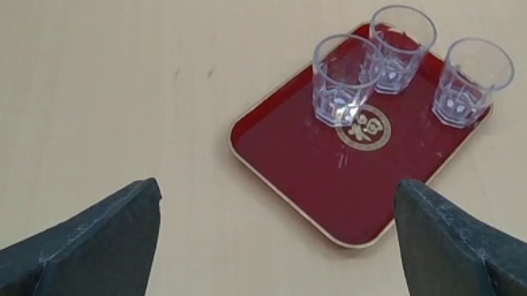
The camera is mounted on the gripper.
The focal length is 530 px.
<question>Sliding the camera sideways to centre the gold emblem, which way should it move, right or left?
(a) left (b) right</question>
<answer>(b) right</answer>
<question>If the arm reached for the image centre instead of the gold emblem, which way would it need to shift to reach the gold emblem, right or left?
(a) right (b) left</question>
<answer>(a) right</answer>
